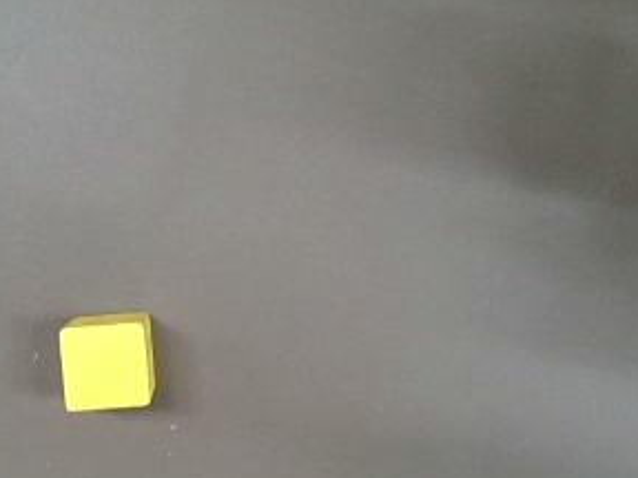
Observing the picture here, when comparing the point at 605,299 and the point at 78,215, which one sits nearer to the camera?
the point at 78,215

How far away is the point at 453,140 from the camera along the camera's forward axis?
54.9 cm

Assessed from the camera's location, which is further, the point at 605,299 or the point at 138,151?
the point at 605,299

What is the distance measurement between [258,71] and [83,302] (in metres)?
0.181

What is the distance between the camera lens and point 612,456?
570 millimetres

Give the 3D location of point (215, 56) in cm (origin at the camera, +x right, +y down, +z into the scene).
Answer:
(-6.5, -11.3, 53.0)

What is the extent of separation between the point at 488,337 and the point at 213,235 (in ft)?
0.604

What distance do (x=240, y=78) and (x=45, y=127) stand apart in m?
0.125

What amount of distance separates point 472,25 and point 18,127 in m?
0.287

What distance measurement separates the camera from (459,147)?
550mm

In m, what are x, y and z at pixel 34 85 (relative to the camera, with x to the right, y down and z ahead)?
(-0.177, -0.096, 0.517)

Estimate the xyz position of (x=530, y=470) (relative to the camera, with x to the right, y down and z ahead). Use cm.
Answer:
(13.2, 14.8, 56.4)

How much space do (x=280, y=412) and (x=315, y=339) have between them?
5.2cm

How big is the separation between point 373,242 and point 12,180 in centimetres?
22.9

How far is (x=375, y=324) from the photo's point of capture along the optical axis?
1.800ft

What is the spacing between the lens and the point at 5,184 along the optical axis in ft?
1.697

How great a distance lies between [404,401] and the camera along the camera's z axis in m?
0.553

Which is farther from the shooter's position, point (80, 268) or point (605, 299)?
point (605, 299)

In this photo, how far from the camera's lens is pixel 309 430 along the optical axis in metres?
0.547

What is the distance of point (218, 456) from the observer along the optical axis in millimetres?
540

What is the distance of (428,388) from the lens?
0.554 metres
